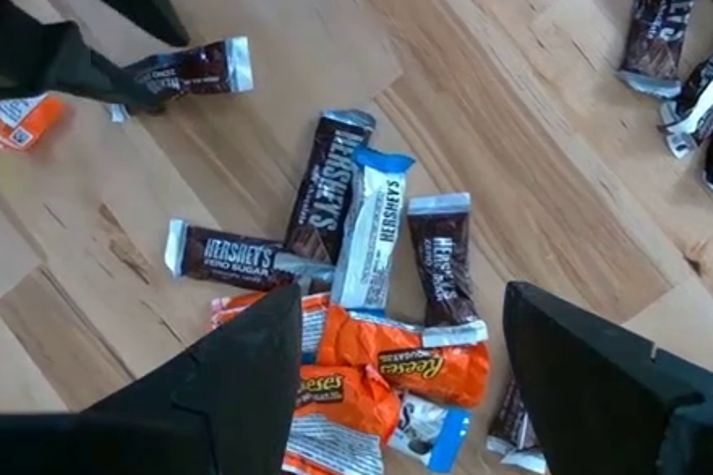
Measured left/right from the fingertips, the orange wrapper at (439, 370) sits 3 centimetres to the right.
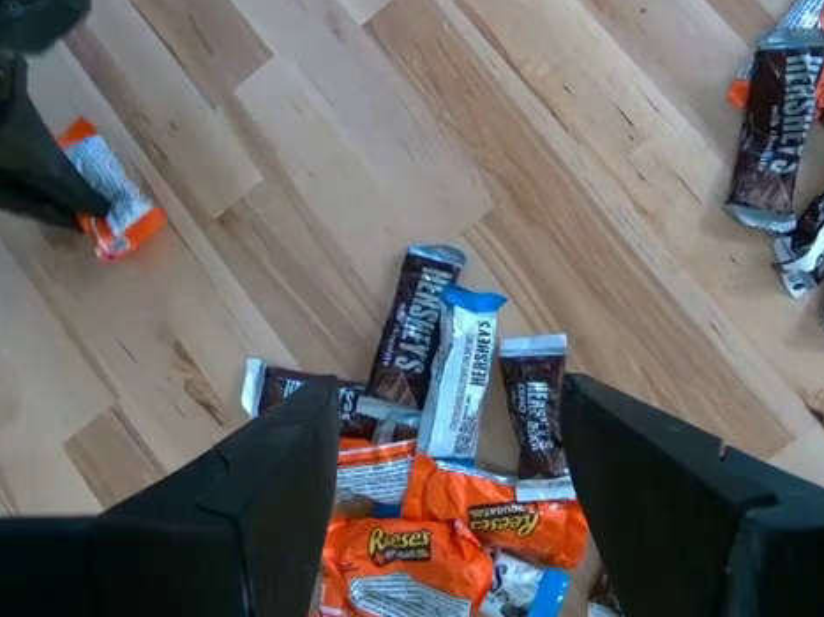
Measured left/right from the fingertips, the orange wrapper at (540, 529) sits 5 centimetres to the right.
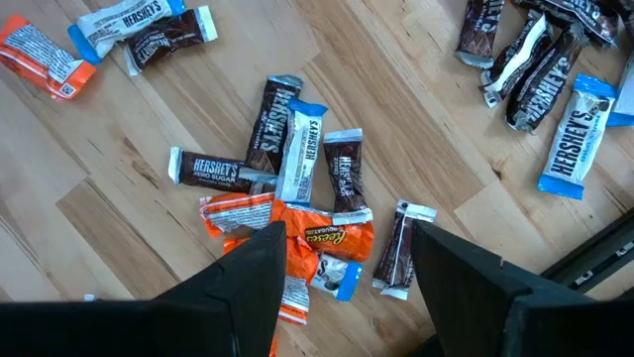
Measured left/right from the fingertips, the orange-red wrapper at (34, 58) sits 24 centimetres to the left.
